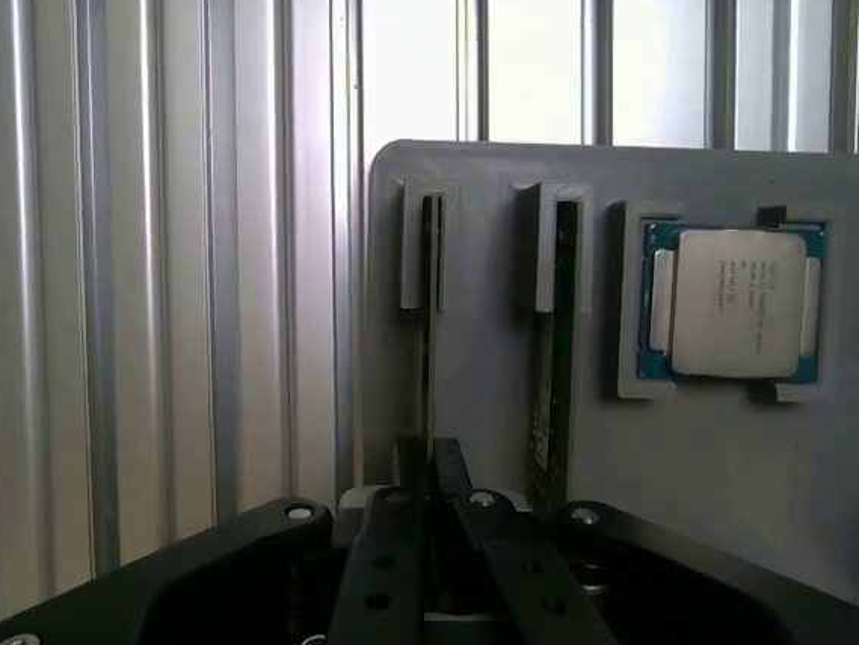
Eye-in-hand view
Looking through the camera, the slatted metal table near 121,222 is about 18.8 cm away.
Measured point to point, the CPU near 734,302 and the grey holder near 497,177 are 7.7 cm apart.
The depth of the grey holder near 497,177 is 18.1 cm.
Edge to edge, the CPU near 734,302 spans 5.2 cm.
